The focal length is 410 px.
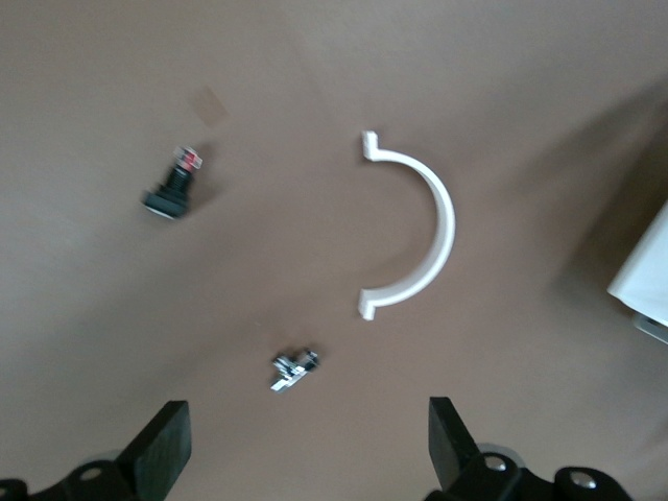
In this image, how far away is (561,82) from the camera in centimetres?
41.0

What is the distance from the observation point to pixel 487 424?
0.533m

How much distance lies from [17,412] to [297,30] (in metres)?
0.483

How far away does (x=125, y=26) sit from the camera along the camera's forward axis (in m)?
0.339

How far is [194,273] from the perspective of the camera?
412 millimetres

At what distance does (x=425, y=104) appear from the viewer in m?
0.397

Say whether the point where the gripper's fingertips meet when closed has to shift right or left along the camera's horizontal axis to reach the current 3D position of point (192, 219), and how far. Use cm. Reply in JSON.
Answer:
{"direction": "left", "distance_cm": 13.1}

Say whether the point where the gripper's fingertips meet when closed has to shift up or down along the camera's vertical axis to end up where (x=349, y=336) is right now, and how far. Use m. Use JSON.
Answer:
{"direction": "down", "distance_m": 0.031}

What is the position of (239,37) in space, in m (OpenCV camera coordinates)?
(-0.086, -0.192, 0.355)

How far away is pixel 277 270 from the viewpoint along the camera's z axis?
0.425 metres

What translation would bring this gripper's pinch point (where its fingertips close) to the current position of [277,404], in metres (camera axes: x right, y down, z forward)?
(-0.060, 0.113, 0.310)

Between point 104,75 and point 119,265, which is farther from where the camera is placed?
point 119,265

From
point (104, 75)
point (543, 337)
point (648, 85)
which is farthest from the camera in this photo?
point (543, 337)

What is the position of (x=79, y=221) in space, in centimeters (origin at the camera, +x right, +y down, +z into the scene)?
(-24.4, -3.1, 38.0)

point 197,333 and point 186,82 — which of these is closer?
point 186,82

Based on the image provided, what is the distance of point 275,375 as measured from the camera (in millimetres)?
462

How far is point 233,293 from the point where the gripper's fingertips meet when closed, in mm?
280

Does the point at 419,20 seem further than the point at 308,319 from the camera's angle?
No

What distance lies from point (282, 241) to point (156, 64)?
0.195 meters

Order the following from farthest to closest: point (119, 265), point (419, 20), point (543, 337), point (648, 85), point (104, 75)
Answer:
point (543, 337)
point (648, 85)
point (119, 265)
point (419, 20)
point (104, 75)

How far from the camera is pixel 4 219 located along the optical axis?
369 millimetres

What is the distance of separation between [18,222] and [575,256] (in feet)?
1.930

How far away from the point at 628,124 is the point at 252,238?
1.386ft

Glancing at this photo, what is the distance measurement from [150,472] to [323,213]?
31.6 cm

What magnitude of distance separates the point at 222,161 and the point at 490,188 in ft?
0.912

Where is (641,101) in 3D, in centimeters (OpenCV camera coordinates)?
(32.5, -16.4, 42.9)

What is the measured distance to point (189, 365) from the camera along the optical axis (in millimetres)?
441
